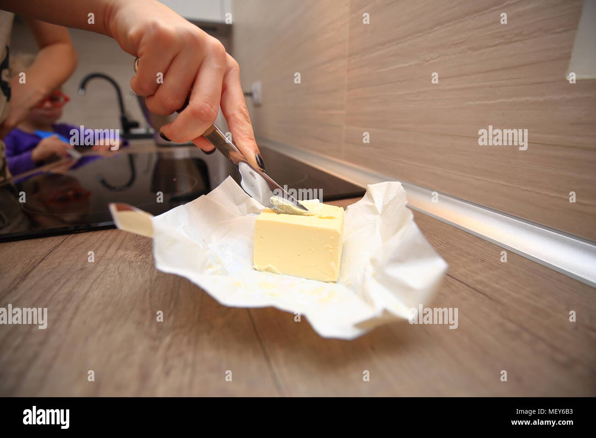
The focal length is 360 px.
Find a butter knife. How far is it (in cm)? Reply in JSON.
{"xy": [251, 173], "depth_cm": 31.9}
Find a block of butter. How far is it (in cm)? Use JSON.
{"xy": [301, 242], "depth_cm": 27.7}
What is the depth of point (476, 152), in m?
0.349
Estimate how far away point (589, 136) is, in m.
0.264
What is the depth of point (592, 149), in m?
0.264
